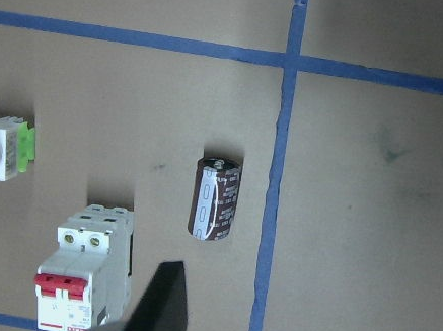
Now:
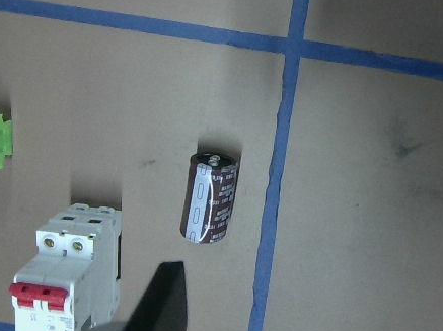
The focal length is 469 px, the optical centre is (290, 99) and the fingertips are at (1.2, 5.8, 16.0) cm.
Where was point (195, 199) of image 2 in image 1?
[201, 199]
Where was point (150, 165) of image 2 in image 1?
[160, 169]
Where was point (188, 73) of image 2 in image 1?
[196, 85]
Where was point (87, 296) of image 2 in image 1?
[103, 287]
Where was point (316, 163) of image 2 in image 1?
[312, 167]
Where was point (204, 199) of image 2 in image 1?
[210, 199]
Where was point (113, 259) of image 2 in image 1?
[125, 256]
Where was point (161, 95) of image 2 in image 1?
[172, 105]
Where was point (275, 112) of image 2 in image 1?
[274, 121]
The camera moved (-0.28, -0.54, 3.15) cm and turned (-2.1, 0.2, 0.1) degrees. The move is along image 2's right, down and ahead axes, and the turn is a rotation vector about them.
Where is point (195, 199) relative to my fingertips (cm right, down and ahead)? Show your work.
Same point in image 1: (201, 199)
Lens distortion: small
Corrected for the turn = (201, 199) rotated by (2.1, -0.2, -0.1) degrees = (200, 181)
Shift in y = 181 - 199 = -18 px
Pixels from centre = 181 - 99 = 82 px
Depth = (focal length * move down - pixels from centre * move ahead) / shift = (469 * (-0.54) - 82 * 3.15) / (-18) = (-253.26 - 258.3) / (-18) = -511.56 / (-18) = 28.4 cm
Right of the camera = (x - centre x) * depth / focal length = (195 - 290) * 28.4 / 469 = -5.8 cm
Down from the camera = (y - centre y) * depth / focal length = (199 - 99) * 28.4 / 469 = 6.1 cm
From the fingertips = (right, down, depth) - fingertips = (-5.8, 6.1, 28.4) - (1.2, 5.8, 16.0) = (-7.0, 0.3, 12.4) cm
Between the fingers? no
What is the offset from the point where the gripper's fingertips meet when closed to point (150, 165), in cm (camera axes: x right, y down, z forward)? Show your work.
Same point in image 1: (160, 169)
Lens distortion: small
Corrected for the turn = (160, 169) rotated by (2.1, -0.2, -0.1) degrees = (159, 152)
Shift in y = 152 - 165 = -13 px
Pixels from centre = 152 - 99 = 53 px
Depth = (focal length * move down - pixels from centre * move ahead) / shift = (469 * (-0.54) - 53 * 3.15) / (-13) = (-253.26 - 166.95) / (-13) = -420.21 / (-13) = 32.3 cm
Right of the camera = (x - centre x) * depth / focal length = (150 - 290) * 32.3 / 469 = -9.6 cm
Down from the camera = (y - centre y) * depth / focal length = (165 - 99) * 32.3 / 469 = 4.5 cm
From the fingertips = (right, down, depth) - fingertips = (-9.6, 4.5, 32.3) - (1.2, 5.8, 16.0) = (-10.8, -1.3, 16.3) cm
Between the fingers? no
